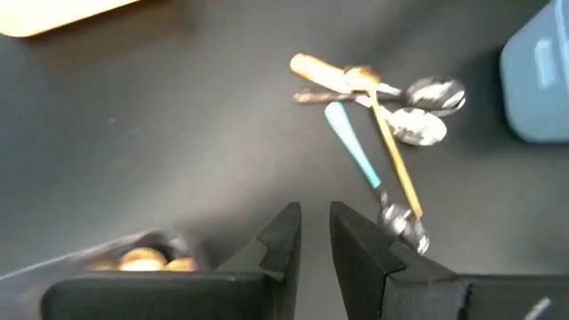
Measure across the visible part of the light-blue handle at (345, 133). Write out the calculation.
True size: about 9.3 cm
Edges: (330, 103), (371, 186)
Size in the image = sqrt((371 - 330)^2 + (186 - 103)^2) = 93 px
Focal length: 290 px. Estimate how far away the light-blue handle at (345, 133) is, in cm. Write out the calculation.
Distance from the camera = focal length * true size / size in the image = 290 * 9.3 / 93 = 29.0 cm
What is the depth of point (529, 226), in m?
0.30
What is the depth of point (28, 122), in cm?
26.9
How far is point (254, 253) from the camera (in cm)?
6.6
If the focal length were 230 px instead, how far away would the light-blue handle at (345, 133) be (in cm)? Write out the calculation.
Distance from the camera = focal length * true size / size in the image = 230 * 9.3 / 93 = 23.0 cm
